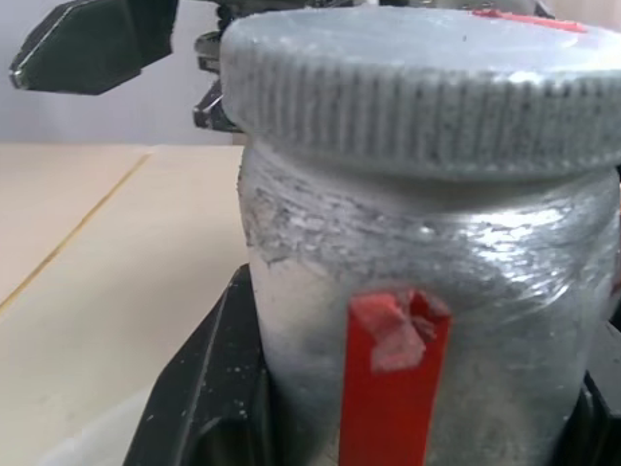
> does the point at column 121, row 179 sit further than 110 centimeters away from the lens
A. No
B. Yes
A
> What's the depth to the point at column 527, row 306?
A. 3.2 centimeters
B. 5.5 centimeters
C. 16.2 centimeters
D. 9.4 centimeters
B
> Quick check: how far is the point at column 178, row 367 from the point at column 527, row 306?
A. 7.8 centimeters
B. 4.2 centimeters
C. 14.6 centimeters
B
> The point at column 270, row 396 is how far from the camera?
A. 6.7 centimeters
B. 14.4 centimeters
A
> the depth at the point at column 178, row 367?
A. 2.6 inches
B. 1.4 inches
A
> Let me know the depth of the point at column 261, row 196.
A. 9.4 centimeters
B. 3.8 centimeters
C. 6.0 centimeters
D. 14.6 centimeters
C
